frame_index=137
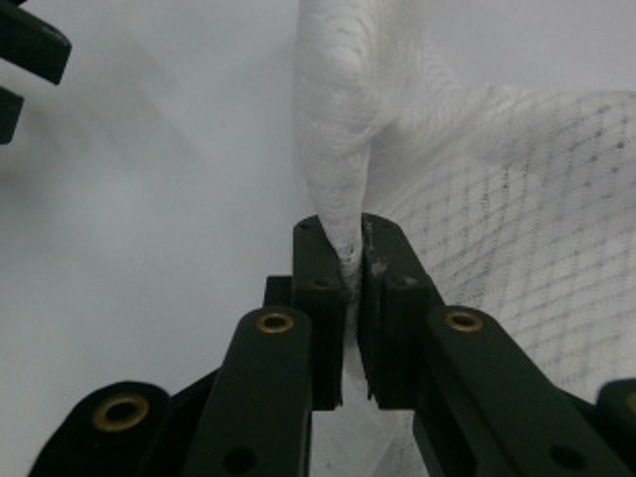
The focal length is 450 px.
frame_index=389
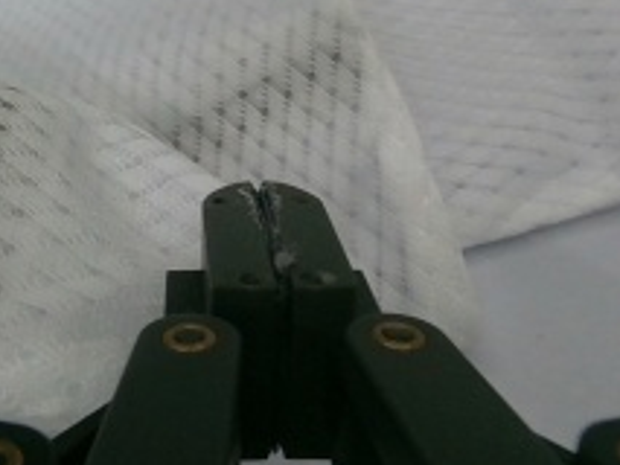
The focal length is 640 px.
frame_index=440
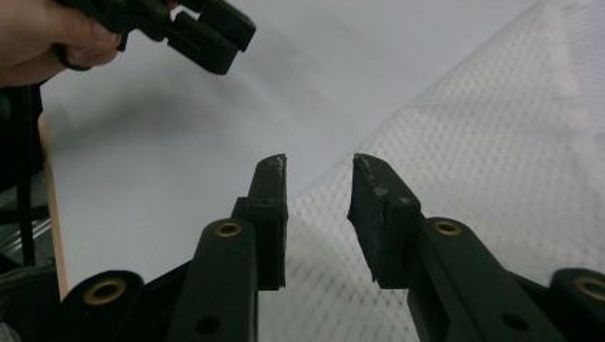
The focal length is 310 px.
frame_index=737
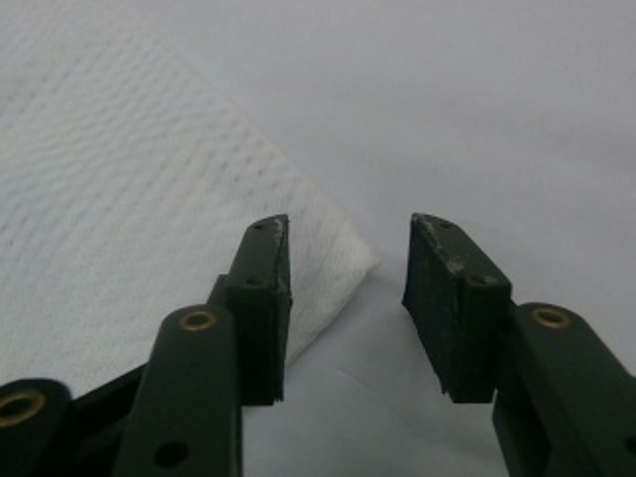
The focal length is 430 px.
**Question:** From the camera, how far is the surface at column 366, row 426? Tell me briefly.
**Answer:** That's 4.1 in.

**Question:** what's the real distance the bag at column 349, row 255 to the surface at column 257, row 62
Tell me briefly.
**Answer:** I get 3.6 in.

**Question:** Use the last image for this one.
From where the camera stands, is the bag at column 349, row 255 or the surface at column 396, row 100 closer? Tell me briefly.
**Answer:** It looks like the bag at column 349, row 255 is nearer.

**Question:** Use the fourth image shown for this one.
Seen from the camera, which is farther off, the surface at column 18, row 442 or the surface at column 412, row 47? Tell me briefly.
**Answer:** The more distant is the surface at column 412, row 47.

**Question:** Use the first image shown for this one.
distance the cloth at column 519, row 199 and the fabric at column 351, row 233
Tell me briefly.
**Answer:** Straight line: 4.0 in.

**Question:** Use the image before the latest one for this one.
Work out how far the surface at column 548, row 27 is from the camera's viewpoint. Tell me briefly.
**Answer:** That's 9.6 in.

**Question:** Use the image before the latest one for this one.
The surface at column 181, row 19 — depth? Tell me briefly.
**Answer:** Somewhere near 7.5 in.

